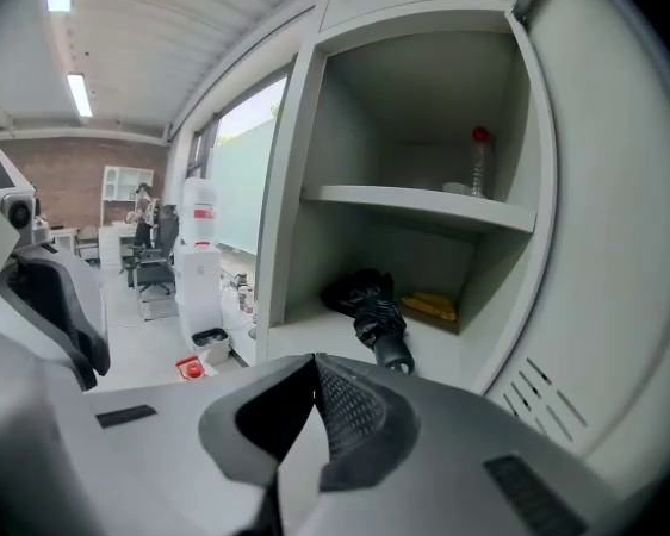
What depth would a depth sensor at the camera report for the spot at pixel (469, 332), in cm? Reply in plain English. The distance from the camera to the spot at pixel (469, 332) is 25.9 cm.
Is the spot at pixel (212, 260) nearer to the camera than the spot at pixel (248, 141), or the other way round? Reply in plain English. Of the spot at pixel (248, 141) and the spot at pixel (212, 260), nearest the camera position is the spot at pixel (212, 260).
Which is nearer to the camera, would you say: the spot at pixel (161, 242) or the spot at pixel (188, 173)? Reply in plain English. The spot at pixel (161, 242) and the spot at pixel (188, 173) differ in depth, and the closer of them is the spot at pixel (161, 242).
